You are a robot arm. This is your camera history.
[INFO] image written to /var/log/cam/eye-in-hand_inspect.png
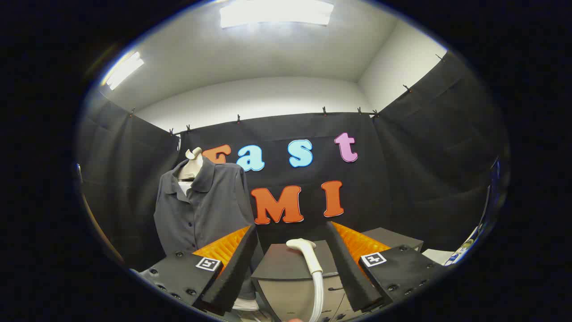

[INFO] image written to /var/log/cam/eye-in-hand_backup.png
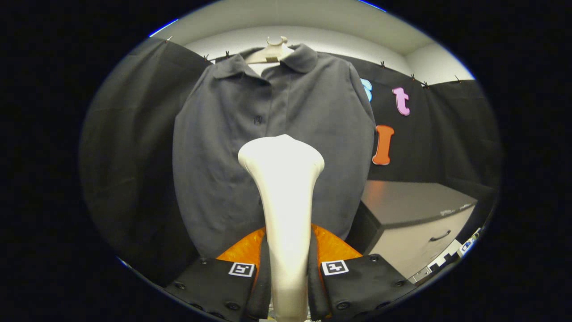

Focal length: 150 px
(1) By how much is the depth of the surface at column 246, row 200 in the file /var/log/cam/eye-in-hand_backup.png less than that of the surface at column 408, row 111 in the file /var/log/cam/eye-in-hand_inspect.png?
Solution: 61.7 centimetres.
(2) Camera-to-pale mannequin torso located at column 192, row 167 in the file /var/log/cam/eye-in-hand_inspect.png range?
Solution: 51.0 centimetres.
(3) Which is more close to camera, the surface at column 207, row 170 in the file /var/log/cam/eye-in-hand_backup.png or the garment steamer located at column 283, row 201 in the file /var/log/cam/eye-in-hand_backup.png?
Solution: The garment steamer located at column 283, row 201 in the file /var/log/cam/eye-in-hand_backup.png.
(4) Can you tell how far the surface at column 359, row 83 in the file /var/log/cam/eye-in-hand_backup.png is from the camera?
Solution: 25.9 centimetres.
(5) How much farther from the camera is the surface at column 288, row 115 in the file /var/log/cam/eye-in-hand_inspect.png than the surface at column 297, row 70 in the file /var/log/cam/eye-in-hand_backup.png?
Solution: 111.1 centimetres.
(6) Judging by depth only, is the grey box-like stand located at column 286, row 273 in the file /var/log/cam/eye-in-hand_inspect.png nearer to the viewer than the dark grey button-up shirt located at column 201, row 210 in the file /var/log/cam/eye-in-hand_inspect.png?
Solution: Yes.
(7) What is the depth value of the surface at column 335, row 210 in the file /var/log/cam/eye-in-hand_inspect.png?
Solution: 110.0 centimetres.
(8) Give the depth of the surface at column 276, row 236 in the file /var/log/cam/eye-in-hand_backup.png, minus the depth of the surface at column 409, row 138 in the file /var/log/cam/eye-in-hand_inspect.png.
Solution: -81.9 centimetres.
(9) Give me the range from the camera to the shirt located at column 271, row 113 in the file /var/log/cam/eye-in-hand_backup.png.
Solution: 25.9 centimetres.
